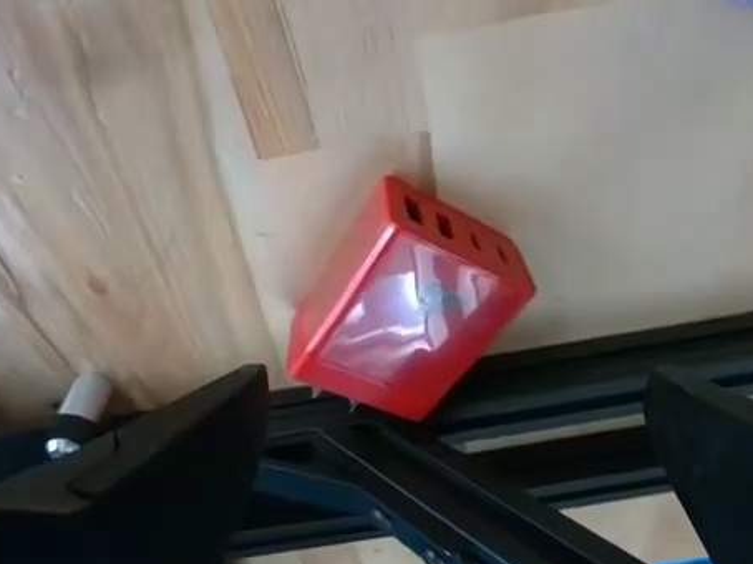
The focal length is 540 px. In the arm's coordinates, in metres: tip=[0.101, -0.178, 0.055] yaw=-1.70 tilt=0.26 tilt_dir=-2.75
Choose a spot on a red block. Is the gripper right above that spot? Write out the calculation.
Red block: at (410, 299)
Where the gripper would land: (428, 310)
Offset right in the picture: about -0.005 m
Offset up in the picture: about 0.004 m
Picture right, in the arm's axes = (cos(yaw), sin(yaw)) = (cos(-1.70), sin(-1.70)) = (-0.129, -0.992)
Picture up, in the arm's axes = (-sin(yaw), cos(yaw)) = (0.992, -0.129)
Move = offset right * picture right + offset up * picture up = -0.005 * (-0.129, -0.992) + 0.004 * (0.992, -0.129) = (0.005, 0.004) m
New position = tip + move = (0.101, -0.178) + (0.005, 0.004) = (0.106, -0.174) m
Distance to move = sqrt(0.005^2 + 0.004^2) = 0.006 m
Lined up (within 0.02 m)? 0.006 < 0.02, so yes
